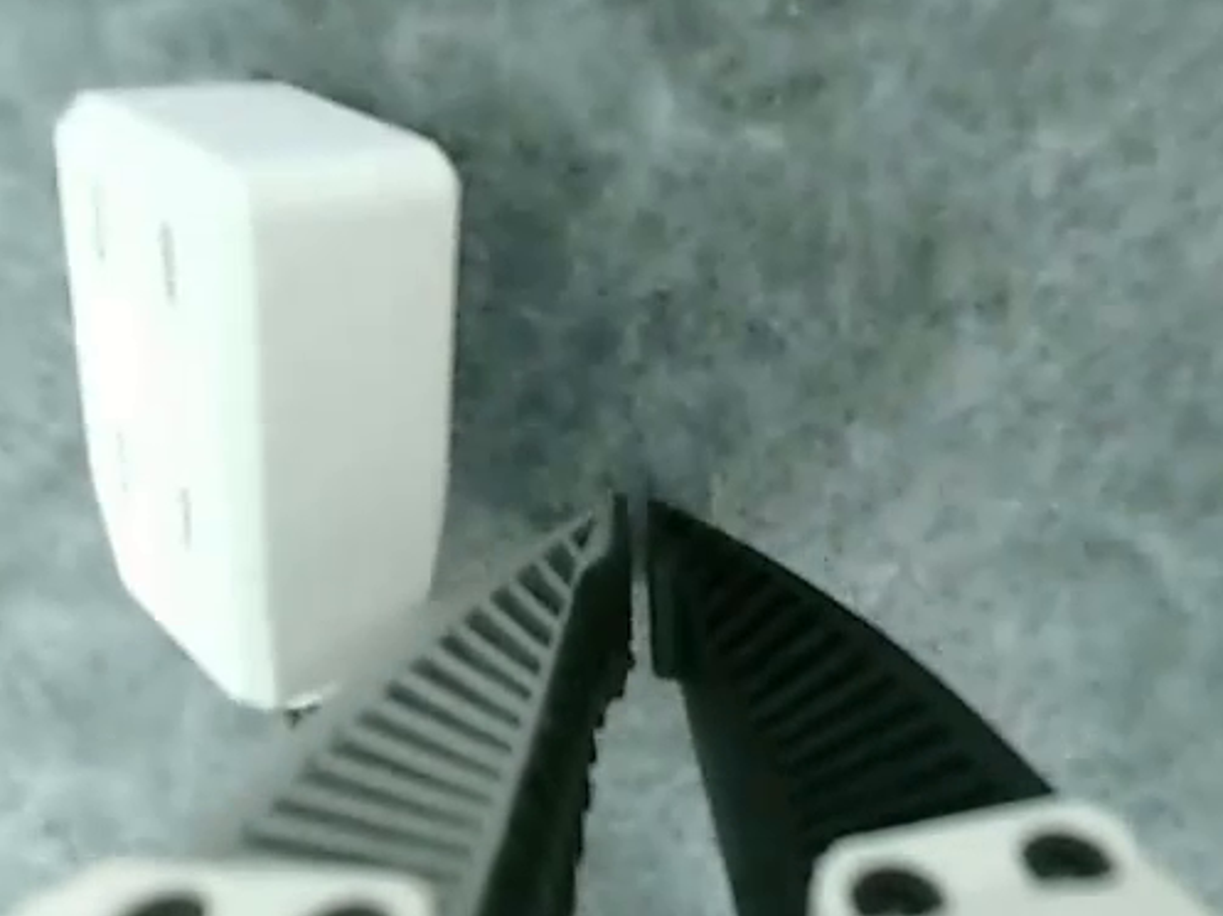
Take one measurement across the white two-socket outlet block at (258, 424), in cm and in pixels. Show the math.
Real size ≈ 5.4 cm
Edge pixels: (258, 84), (258, 705)
Size in the image = 705 − 84 = 621 px
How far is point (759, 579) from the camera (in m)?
0.105
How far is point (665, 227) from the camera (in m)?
0.109
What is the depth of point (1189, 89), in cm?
10.6
